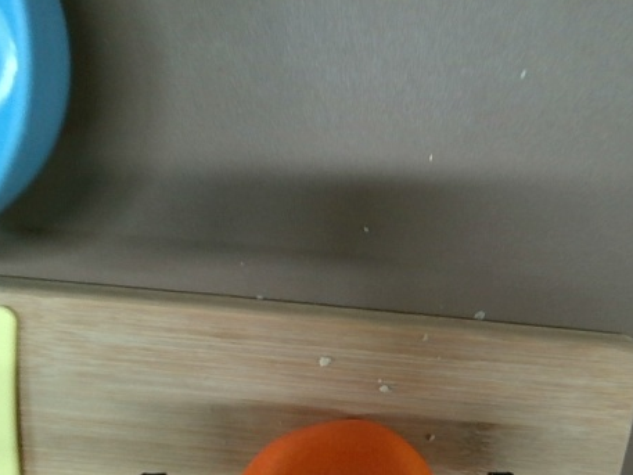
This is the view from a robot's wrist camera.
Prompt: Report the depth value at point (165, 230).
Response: About 203 millimetres.

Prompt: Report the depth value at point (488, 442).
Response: About 191 millimetres.

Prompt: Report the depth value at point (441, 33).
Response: About 180 millimetres.

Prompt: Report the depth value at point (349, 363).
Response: About 191 millimetres.

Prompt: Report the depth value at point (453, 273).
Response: About 194 millimetres.

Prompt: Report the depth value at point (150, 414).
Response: About 204 millimetres.

